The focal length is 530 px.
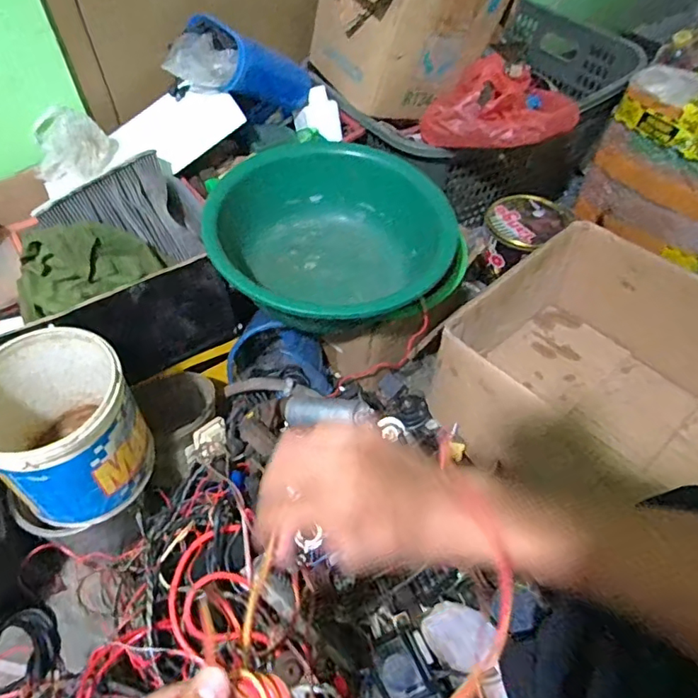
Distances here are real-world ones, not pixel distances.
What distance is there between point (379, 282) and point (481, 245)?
18.7 cm

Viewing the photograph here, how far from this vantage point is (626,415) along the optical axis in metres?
0.94

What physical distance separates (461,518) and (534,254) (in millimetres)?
680

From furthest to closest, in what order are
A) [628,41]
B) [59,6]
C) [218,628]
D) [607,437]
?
[628,41] → [607,437] → [59,6] → [218,628]

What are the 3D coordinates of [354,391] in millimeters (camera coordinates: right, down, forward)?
(5, 73, 936)

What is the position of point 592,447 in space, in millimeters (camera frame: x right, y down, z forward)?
(293, 119, 697)

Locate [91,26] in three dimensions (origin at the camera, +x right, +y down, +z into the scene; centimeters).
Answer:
(-41.8, -52.3, 79.3)

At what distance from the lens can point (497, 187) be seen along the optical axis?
1036 millimetres

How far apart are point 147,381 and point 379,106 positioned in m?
0.60

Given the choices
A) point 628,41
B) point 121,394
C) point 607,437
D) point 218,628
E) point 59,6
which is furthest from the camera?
point 628,41

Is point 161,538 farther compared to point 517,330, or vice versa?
point 517,330

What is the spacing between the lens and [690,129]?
36.84 inches

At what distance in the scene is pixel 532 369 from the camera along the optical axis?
1008mm

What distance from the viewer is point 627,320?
97.9cm

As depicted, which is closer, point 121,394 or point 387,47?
point 121,394

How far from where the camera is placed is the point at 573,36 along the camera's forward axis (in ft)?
3.69

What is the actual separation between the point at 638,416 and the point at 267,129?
812 millimetres

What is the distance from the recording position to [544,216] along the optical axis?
1.04 meters

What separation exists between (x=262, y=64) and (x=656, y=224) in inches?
31.29

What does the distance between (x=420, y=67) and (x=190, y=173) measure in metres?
0.42

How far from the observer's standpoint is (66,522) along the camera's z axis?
2.137 ft

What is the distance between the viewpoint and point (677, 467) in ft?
2.93

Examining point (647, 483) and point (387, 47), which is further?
point (387, 47)
